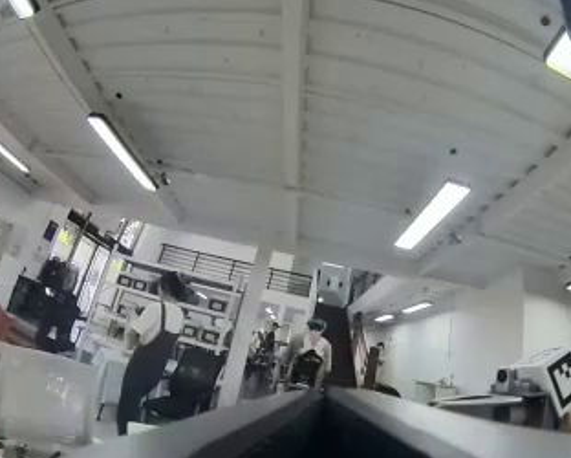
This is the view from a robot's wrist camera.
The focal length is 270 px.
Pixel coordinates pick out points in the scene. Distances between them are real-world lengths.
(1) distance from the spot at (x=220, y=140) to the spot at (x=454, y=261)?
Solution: 11.7 ft
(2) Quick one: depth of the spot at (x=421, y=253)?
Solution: 12.5 ft
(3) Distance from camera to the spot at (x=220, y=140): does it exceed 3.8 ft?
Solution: yep
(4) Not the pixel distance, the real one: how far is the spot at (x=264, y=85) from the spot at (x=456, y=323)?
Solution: 16.5 ft
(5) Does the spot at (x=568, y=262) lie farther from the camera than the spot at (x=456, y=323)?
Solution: nope
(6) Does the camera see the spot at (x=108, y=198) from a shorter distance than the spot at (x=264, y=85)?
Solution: nope
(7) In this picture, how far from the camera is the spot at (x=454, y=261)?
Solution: 11.9 ft
